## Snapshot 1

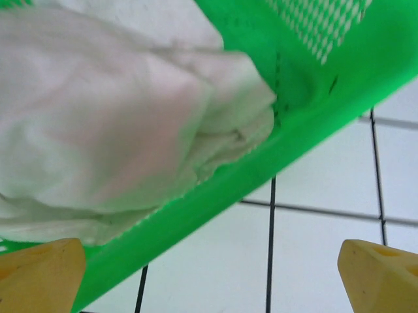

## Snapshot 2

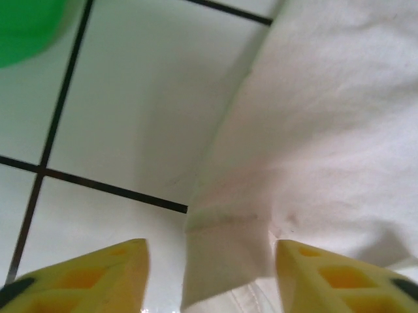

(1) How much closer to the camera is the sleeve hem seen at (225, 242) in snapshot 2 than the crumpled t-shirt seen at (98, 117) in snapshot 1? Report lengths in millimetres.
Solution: 39
